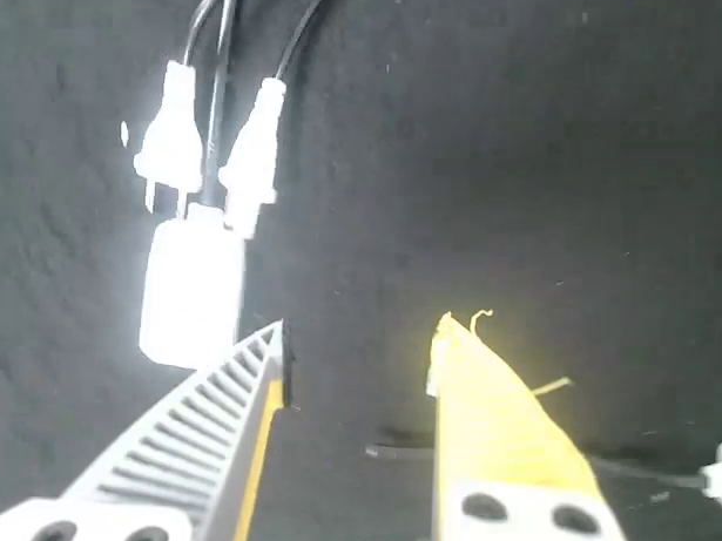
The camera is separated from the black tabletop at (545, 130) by 18.9 centimeters.
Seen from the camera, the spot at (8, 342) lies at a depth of 21.3 centimeters.
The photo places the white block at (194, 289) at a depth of 18.3 centimeters.
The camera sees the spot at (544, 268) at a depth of 19.8 centimeters.
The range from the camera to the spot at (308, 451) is 21.5 centimeters.
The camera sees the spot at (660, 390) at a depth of 20.5 centimeters.
